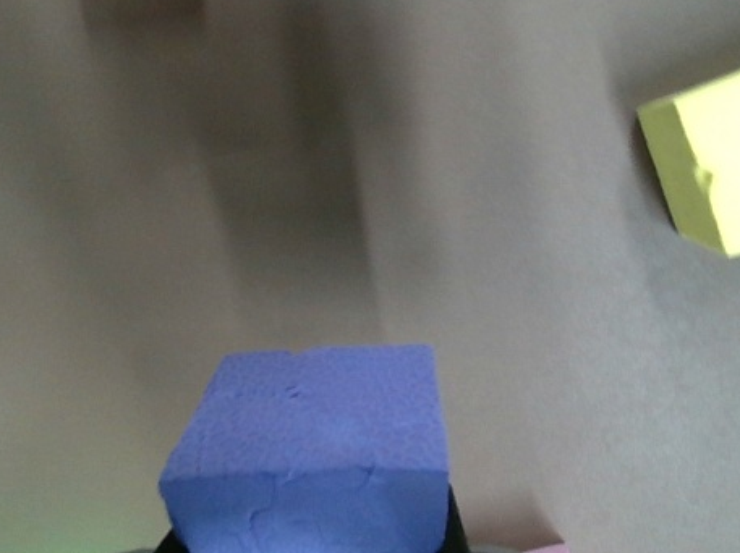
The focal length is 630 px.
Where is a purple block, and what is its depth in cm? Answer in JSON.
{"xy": [306, 474], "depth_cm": 11.1}
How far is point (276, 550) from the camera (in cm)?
11.4
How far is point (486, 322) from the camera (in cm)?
29.8
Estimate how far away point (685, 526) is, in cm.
30.0
